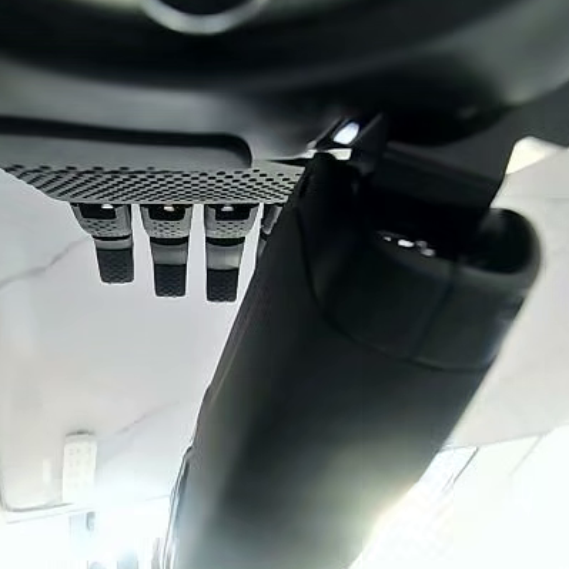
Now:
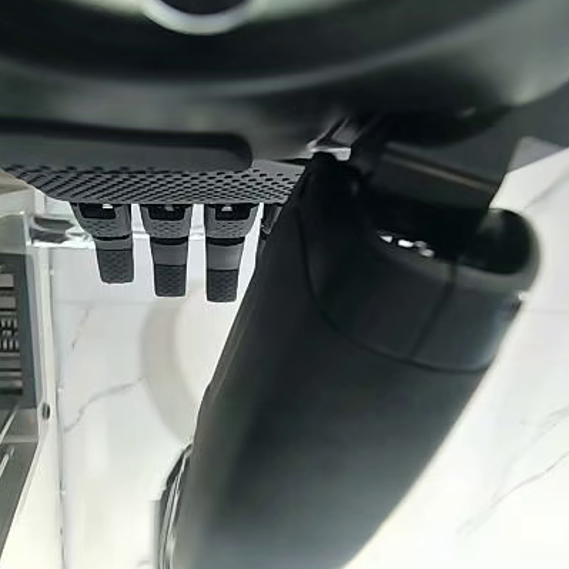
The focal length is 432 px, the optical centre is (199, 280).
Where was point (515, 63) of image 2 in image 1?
on the gripper
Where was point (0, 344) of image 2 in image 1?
out of view
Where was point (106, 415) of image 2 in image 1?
[18, 298]
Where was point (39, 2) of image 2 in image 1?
on the gripper
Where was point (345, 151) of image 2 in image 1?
on the gripper
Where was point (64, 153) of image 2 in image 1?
on the gripper
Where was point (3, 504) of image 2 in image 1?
out of view
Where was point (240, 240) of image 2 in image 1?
on the gripper
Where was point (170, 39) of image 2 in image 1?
on the gripper
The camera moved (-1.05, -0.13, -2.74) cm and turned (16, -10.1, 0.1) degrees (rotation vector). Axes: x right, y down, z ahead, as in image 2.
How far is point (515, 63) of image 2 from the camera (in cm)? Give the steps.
Same point in image 1: it moves with the camera, so can't triangulate
Depth by eye ≈ 4.8 cm
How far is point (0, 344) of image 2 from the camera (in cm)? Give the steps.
Same point in image 1: out of view, so can't triangulate
Depth by eye ≈ 53.7 cm
